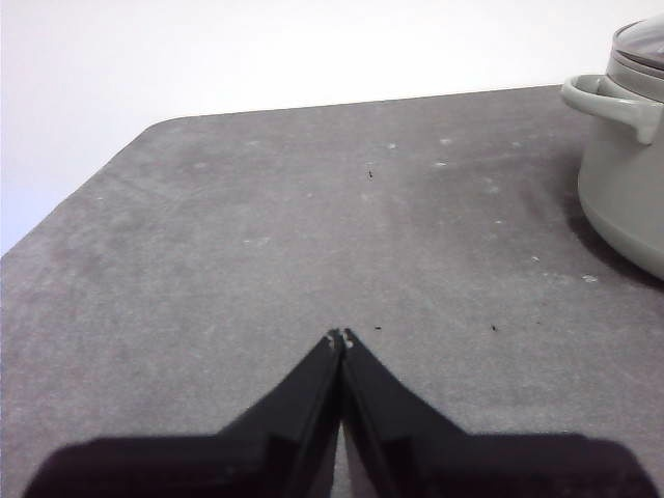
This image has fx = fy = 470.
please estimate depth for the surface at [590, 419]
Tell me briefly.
I'd say 24 cm.

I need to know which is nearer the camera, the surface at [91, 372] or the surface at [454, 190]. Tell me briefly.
the surface at [91, 372]

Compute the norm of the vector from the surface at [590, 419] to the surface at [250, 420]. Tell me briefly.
That's roughly 22 cm.

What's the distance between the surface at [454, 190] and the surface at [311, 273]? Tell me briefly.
My estimate is 18 cm.

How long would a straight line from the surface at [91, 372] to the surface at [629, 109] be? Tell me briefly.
I get 37 cm.

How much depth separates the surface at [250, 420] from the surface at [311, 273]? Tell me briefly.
29 cm, approximately.

